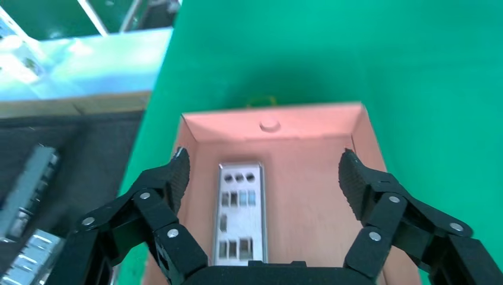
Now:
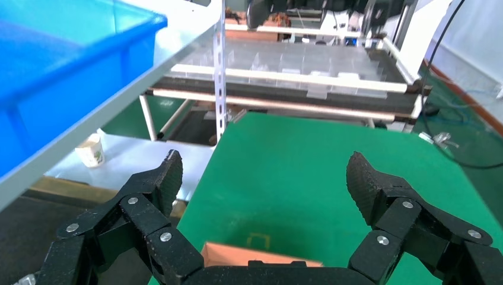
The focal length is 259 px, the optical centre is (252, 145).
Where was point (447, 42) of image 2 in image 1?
out of view
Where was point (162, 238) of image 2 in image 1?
on the gripper
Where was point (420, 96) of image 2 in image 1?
out of view
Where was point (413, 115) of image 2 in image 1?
out of view
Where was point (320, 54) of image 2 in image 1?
out of view
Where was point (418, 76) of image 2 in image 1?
out of view
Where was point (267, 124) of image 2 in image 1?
out of view
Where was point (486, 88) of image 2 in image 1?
out of view
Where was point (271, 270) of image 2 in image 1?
on the gripper
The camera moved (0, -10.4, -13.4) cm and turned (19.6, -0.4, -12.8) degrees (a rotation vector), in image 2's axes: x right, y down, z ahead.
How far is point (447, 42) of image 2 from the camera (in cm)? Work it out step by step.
In image 1: out of view, so can't triangulate
Depth by eye ~ 289.5 cm
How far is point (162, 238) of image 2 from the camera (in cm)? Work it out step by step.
In image 1: it moves with the camera, so can't triangulate
Depth by eye ~ 8.5 cm
